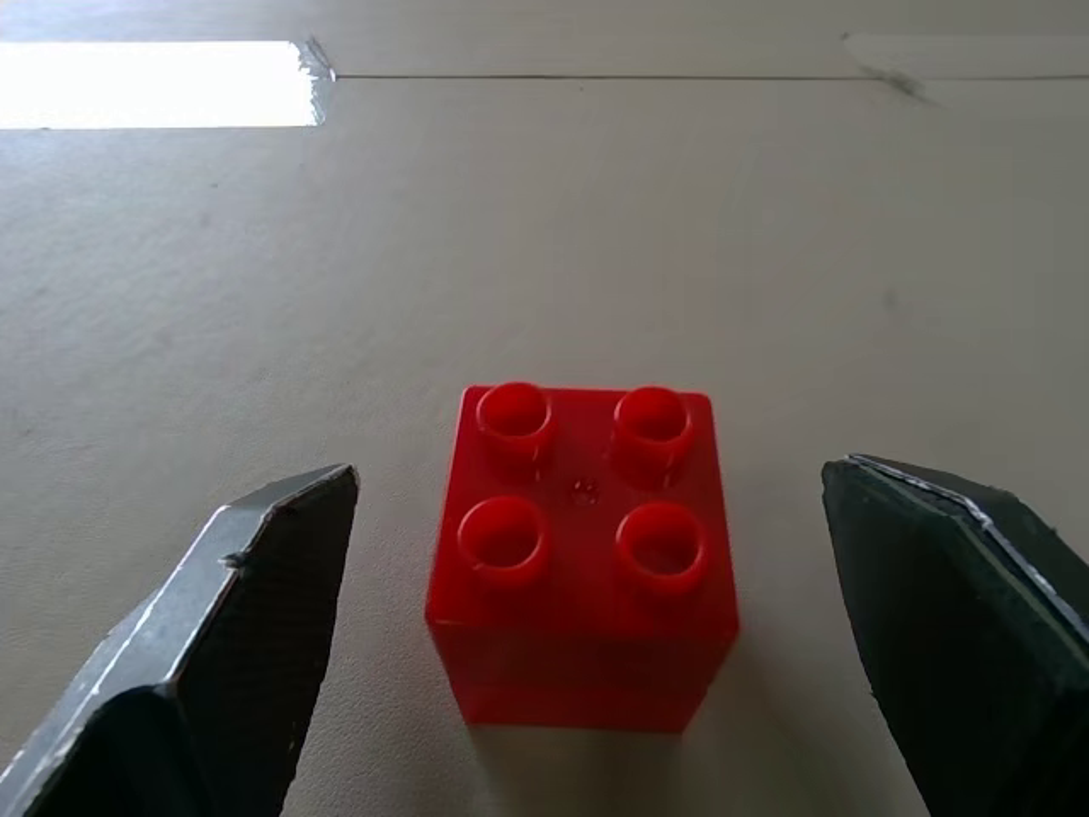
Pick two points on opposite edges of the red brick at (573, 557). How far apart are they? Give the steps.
Real size ≈ 3.7 cm
Edges: (434, 554), (730, 562)
Size in pixels = √((730 - 434)² + (562 - 554)²) = 296 px
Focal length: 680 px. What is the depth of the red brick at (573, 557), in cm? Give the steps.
Depth = focal length × real size / size in pixels = 680 × 3.7 / 296 = 8.5 cm
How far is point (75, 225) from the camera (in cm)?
16.7
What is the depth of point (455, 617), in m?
0.079
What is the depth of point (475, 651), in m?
0.084
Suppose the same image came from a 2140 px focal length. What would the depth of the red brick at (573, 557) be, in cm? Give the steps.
Depth = focal length × real size / size in pixels = 2140 × 3.7 / 296 = 26.8 cm
